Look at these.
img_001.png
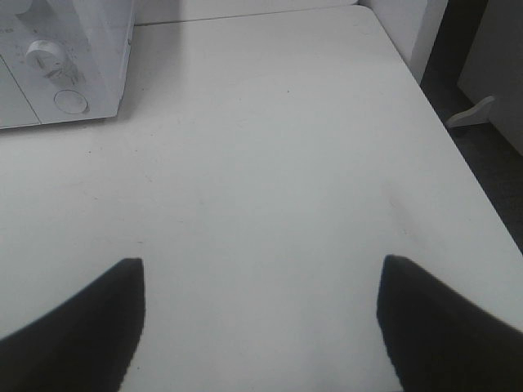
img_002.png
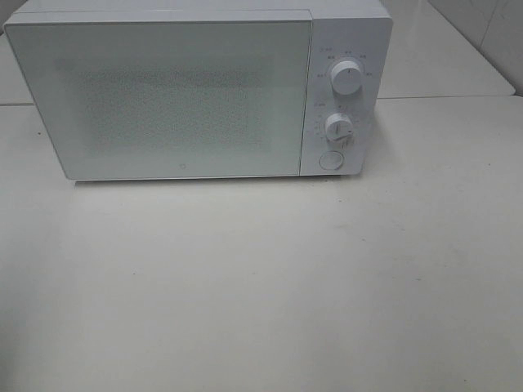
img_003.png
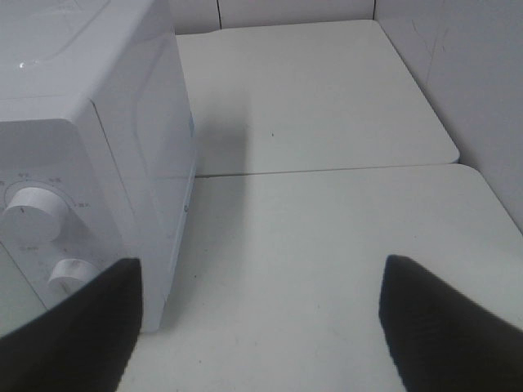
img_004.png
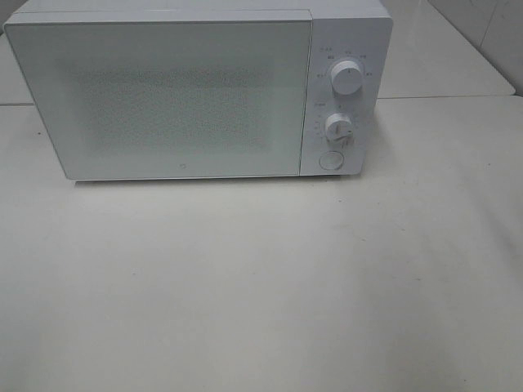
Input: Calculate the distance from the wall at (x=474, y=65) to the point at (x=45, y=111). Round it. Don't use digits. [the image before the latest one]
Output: fifty-four centimetres
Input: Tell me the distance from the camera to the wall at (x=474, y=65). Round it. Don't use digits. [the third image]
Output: fifty-six centimetres
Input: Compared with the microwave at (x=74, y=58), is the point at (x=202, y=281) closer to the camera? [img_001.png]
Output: yes
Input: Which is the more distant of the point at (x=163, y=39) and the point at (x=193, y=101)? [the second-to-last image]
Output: the point at (x=193, y=101)
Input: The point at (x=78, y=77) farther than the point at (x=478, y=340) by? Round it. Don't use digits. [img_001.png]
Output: thirty-nine centimetres
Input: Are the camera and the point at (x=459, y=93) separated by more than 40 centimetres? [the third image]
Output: yes
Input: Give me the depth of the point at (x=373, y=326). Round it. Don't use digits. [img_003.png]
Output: forty centimetres
